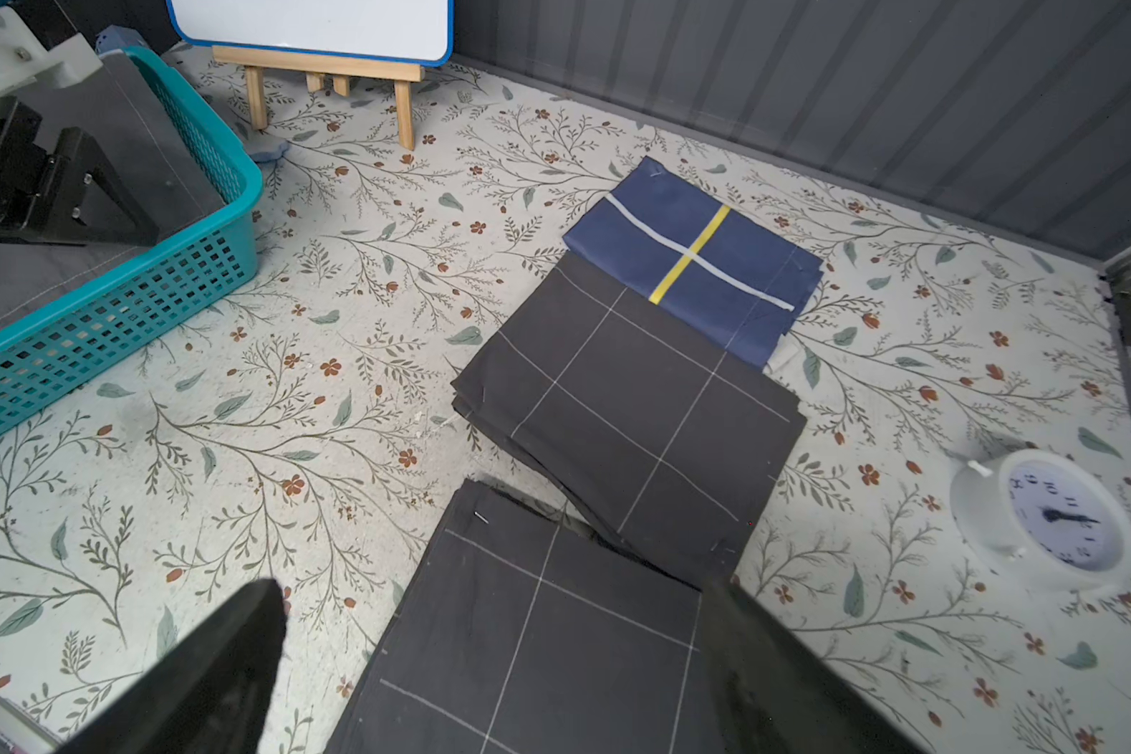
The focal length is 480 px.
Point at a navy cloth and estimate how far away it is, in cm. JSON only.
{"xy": [744, 325], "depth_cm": 42.3}
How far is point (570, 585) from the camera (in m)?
0.32
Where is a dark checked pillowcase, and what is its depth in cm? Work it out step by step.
Pixel: (658, 428)
Edges: (495, 333), (763, 508)
Span in pixels = √((763 − 495)² + (508 − 333)²) = 320 px
Physical span ≈ 23.8 cm
Depth = focal length × physical span ÷ span in pixels = 480 × 23.8 ÷ 320 = 35.7 cm
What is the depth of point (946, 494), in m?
0.38
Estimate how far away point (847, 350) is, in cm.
44.3
